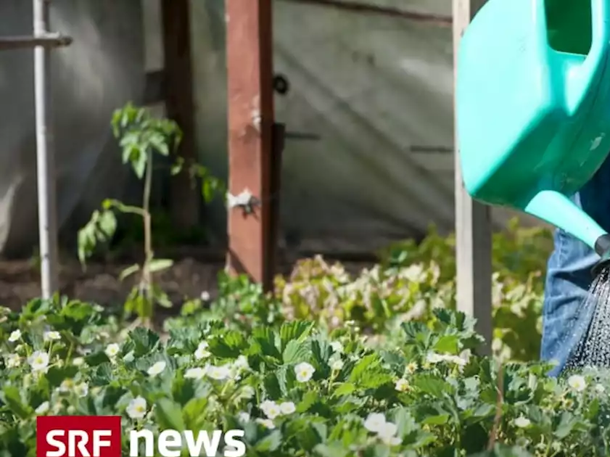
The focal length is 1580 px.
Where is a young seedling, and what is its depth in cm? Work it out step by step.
Location: (142, 164)
Endpoints: (129, 314), (149, 113)
Span in the image = √((149 − 129)² + (314 − 113)²) = 202 px
True span ≈ 55.9 cm
Depth = focal length × true span ÷ span in the image = 1580 × 55.9 ÷ 202 = 437.2 cm
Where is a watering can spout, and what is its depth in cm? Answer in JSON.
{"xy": [587, 231], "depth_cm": 246.7}
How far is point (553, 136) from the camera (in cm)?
257.5
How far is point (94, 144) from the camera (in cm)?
575.5
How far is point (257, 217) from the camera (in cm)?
431.8
